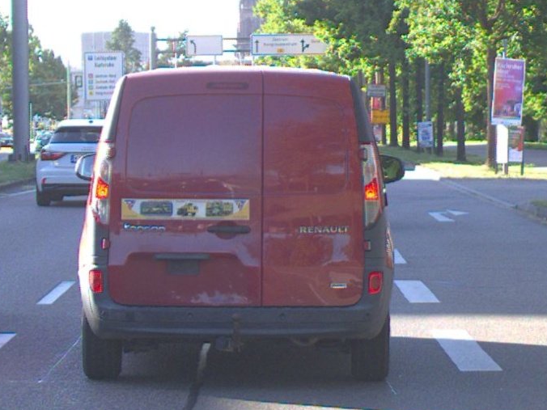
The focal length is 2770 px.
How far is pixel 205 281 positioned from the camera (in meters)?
14.7

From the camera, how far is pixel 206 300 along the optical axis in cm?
1470

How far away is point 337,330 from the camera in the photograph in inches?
577

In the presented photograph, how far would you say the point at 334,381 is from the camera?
51.6ft

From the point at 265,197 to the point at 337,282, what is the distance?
591 mm

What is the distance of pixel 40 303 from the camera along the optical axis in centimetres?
2176

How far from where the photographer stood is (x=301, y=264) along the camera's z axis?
48.2ft

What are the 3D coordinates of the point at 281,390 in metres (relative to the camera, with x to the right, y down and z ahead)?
(0.04, 1.01, 15.17)

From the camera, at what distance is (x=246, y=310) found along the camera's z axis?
48.2 ft

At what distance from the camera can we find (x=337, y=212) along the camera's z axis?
14.7 metres

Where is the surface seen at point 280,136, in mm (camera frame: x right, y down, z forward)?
(38, -361, 14673)

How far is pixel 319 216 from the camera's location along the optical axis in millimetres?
14697

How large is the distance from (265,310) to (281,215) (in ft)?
1.66

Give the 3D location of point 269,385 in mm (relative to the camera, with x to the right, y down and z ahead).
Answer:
(-18, 1002, 15525)
